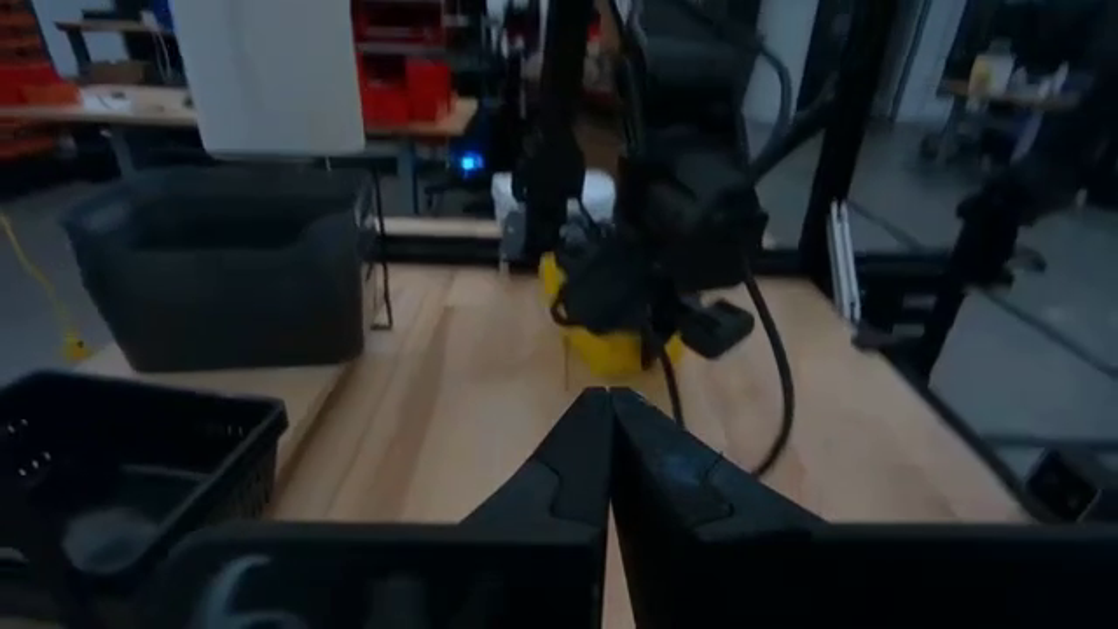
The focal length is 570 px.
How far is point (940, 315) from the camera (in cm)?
75.8
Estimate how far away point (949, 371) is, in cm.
203.5
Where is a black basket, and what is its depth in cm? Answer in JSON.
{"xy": [137, 462], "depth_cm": 35.7}
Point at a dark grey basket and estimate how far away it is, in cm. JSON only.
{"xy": [247, 259], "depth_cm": 42.2}
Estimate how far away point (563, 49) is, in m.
0.593
